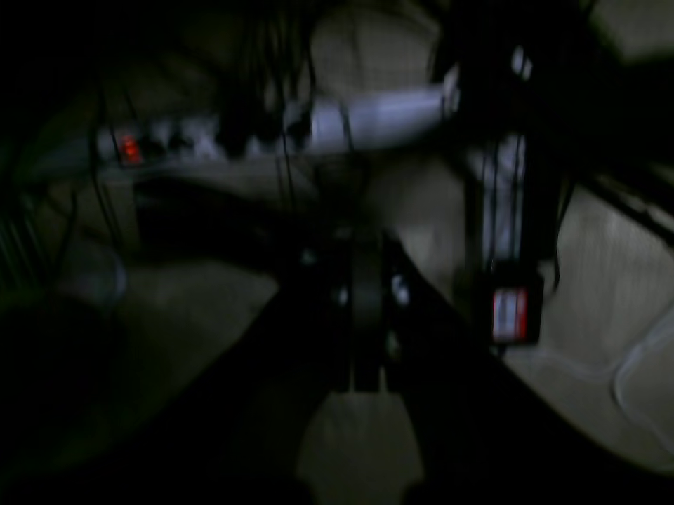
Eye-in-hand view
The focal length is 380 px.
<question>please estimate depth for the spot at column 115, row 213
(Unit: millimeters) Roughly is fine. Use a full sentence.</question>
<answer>Looking through the camera, the spot at column 115, row 213 is about 574 millimeters away.</answer>
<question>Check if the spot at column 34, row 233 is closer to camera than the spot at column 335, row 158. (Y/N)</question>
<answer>N</answer>
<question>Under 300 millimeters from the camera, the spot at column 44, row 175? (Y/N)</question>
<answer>N</answer>
